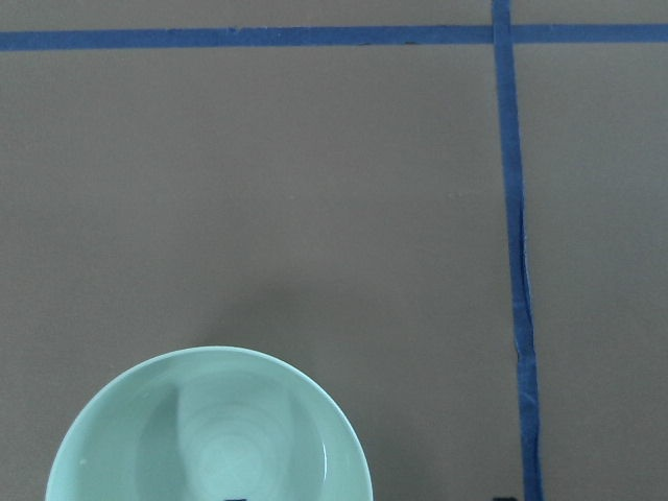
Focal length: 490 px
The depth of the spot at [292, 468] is 22.6 centimetres.
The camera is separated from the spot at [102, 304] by 22.8 centimetres.
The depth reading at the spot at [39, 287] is 22.7 centimetres.
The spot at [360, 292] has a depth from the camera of 23.3 centimetres.
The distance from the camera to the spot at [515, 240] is 23.8 centimetres.
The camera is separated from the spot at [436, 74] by 24.2 centimetres.
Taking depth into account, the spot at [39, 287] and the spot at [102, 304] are 3.1 centimetres apart.
